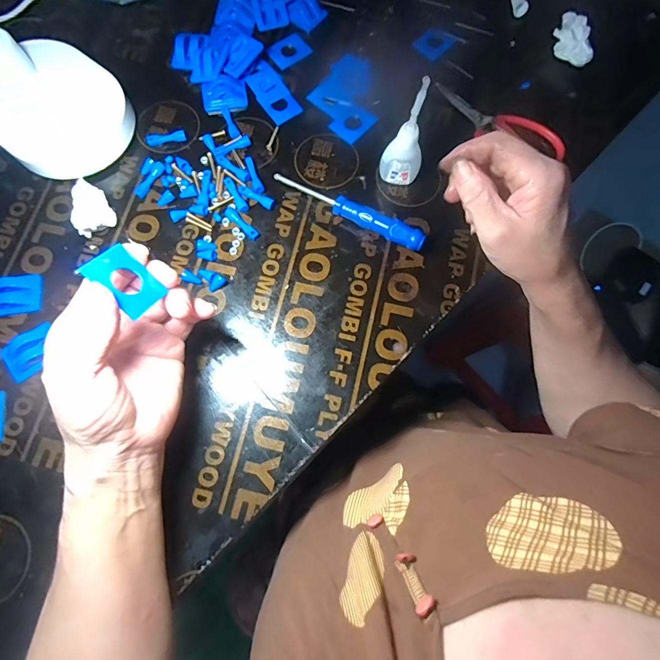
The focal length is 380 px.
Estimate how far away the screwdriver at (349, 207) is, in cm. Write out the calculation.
Edge pixels: (274, 178), (424, 243)
Real size across the view ≈ 15.2 cm
Size in pixels = √((424 - 274)² + (243 - 178)²) = 163 px
Depth = focal length × real size / size in pixels = 380 × 15.2 / 163 = 35.4 cm
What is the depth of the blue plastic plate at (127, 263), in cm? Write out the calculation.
Edge pixels: (96, 256), (151, 307)
Real size across the view ≈ 4.6 cm
Size in pixels = √((151 - 96)² + (307 - 256)²) = 75 px
Depth = focal length × real size / size in pixels = 380 × 4.6 / 75 = 23.3 cm
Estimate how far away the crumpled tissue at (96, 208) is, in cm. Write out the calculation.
Edge pixels: (87, 181), (87, 238)
Real size across the view ≈ 5.1 cm
Size in pixels = 238 - 181 = 57 px
Depth = focal length × real size / size in pixels = 380 × 5.1 / 57 = 34.0 cm
